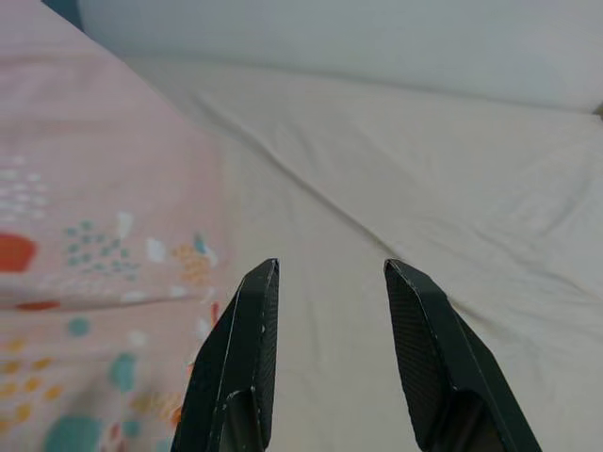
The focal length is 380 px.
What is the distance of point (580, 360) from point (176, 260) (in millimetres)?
490

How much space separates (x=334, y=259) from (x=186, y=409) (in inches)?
17.76

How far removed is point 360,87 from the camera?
2.805 feet

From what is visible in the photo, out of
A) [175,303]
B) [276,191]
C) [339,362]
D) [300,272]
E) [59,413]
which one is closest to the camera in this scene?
[59,413]

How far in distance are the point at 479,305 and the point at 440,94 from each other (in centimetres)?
57.2

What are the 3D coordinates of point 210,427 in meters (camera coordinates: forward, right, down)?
(0.061, -0.015, 0.033)

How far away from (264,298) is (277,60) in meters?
0.850

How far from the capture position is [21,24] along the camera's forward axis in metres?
0.360

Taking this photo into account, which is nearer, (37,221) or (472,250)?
(37,221)

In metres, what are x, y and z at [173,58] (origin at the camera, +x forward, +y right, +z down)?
(0.825, -0.284, -0.357)

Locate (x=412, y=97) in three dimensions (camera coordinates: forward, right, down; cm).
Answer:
(86.1, 24.7, -28.3)

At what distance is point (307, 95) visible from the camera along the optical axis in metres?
0.804

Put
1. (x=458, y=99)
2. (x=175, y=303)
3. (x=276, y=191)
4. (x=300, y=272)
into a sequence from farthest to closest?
(x=458, y=99), (x=276, y=191), (x=300, y=272), (x=175, y=303)

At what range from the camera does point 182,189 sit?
1.324 feet

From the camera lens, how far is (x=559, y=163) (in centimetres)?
79.3

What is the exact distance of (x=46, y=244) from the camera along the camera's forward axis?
0.809ft

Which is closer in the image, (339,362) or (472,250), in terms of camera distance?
(339,362)

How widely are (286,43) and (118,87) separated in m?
0.516

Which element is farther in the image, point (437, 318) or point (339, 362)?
point (339, 362)

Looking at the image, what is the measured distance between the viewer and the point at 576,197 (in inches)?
28.13

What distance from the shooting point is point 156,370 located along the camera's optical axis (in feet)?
0.889

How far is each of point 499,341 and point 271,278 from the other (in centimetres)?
45.8

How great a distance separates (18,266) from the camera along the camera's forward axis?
0.725 ft
